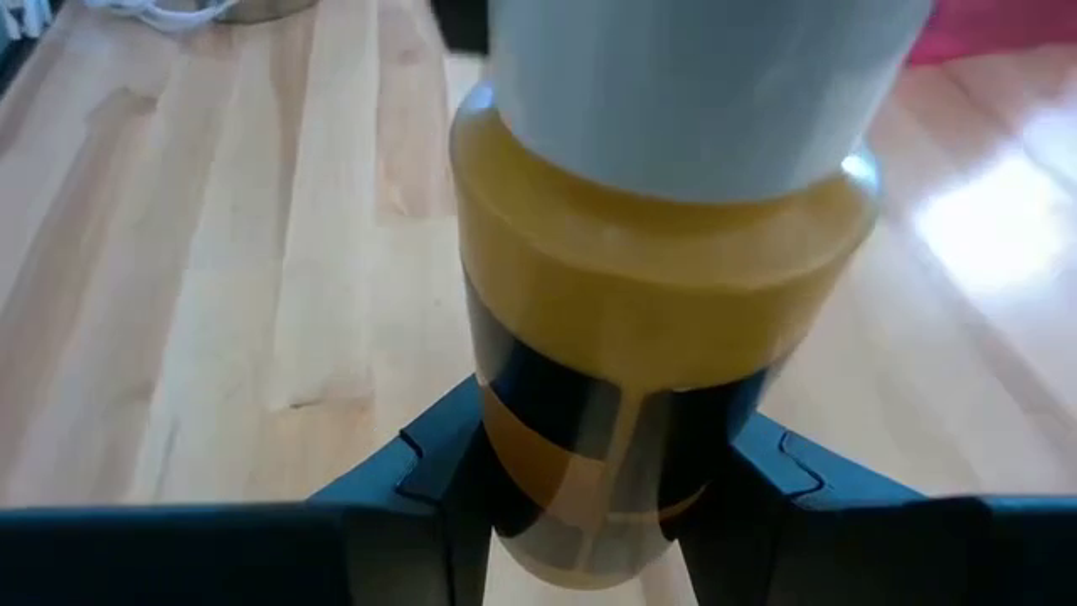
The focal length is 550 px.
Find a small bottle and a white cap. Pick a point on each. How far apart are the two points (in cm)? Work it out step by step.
Small bottle: pixel (663, 167), depth ~ 4.7 cm
White cap: pixel (690, 100), depth ~ 4.3 cm
Gap across the image ~ 0.4 cm
Depth gap = 4.7 - 4.3 = 0.4 cm
Straight-line distance = sqrt(gap across the image**2 + depth gap**2) = sqrt(0.4**2 + 0.4**2) = 0.6 cm
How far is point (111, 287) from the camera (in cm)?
25.5
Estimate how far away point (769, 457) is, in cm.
6.8
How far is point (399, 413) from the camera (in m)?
0.217
